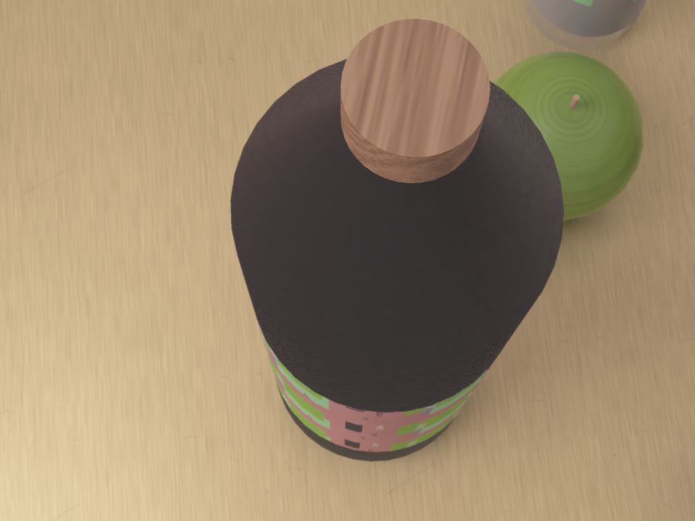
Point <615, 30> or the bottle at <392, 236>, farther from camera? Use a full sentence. Ranking point <615, 30> and the bottle at <392, 236> by depth, the farther comes out as point <615, 30>.
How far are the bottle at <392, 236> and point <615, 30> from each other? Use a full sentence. The Euclidean distance from the bottle at <392, 236> to point <615, 30> measures 0.332 m.
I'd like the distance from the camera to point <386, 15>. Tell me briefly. The distance between the lens and point <386, 15> is 0.588 m.
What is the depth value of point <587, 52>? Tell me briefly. The picture puts point <587, 52> at a depth of 0.583 m.
